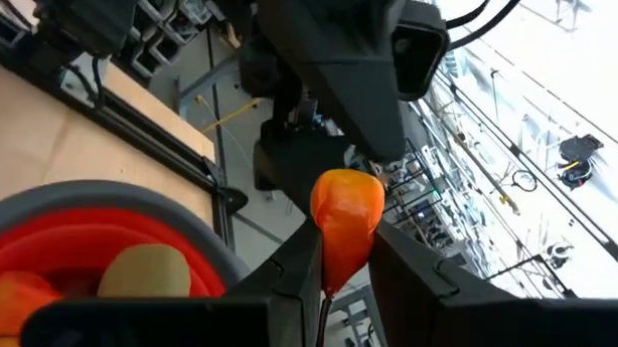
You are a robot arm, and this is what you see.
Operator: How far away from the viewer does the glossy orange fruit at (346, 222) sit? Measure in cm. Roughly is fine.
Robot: 10 cm or so.
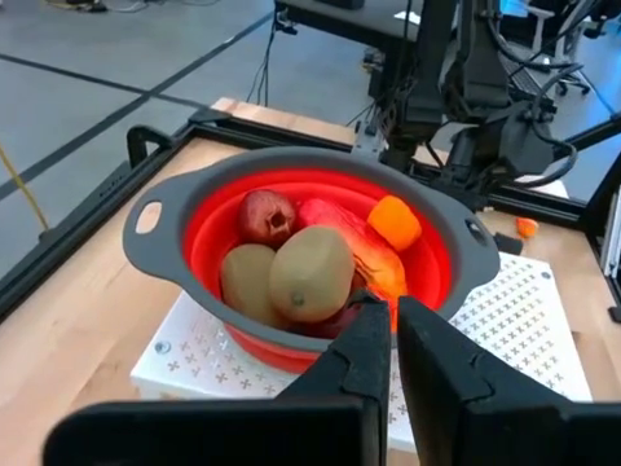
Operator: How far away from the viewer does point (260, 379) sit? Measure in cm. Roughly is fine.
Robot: 27 cm or so.
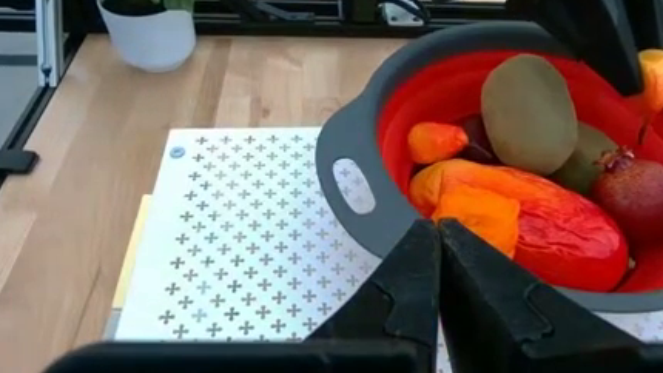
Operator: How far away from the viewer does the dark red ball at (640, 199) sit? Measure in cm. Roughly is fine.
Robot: 24 cm or so.
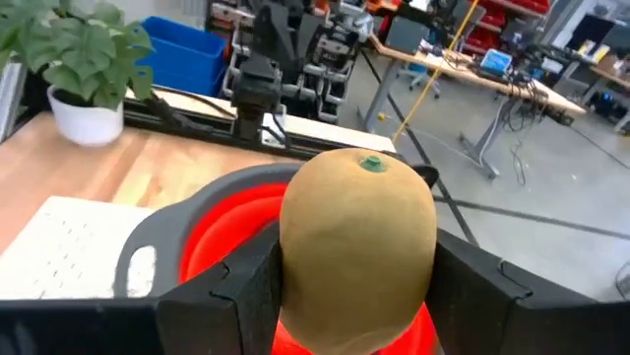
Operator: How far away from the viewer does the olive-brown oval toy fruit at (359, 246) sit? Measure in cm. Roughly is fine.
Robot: 8 cm or so.
